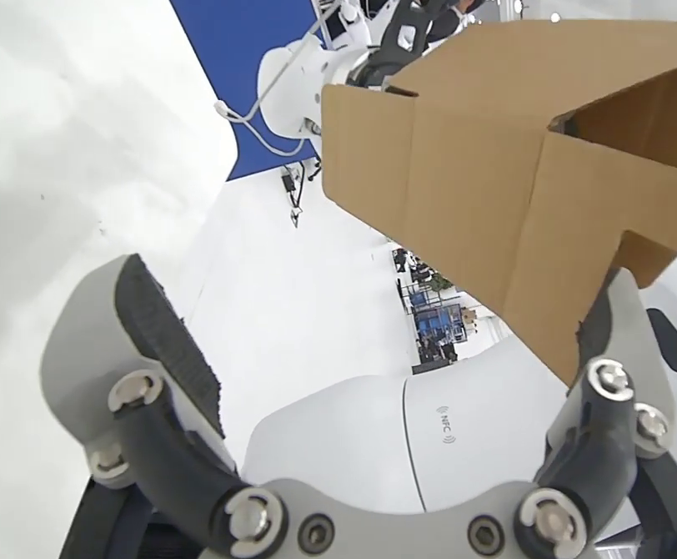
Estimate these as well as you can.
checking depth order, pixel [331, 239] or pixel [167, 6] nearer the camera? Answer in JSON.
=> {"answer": "pixel [167, 6]"}
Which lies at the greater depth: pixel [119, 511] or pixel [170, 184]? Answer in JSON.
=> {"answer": "pixel [170, 184]"}
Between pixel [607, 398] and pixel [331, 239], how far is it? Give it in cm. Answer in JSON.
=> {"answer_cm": 414.6}
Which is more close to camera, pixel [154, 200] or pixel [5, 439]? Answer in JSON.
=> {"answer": "pixel [5, 439]"}
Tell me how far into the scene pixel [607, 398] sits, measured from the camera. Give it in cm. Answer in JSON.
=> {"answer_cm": 7.2}
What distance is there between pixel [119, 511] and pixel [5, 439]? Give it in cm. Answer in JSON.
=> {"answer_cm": 23.9}
